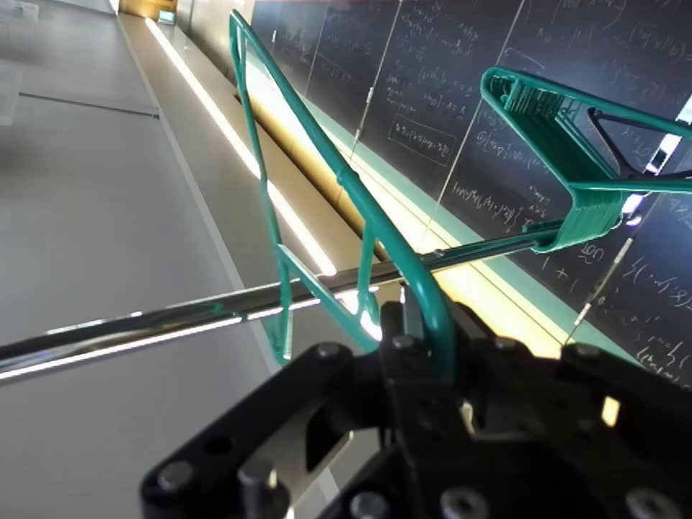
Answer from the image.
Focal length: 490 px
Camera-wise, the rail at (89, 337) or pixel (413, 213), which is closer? The rail at (89, 337)
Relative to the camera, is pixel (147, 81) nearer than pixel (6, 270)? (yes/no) No
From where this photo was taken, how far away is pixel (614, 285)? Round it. 2.0 m
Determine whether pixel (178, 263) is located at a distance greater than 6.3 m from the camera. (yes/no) No
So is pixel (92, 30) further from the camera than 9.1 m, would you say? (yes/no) No
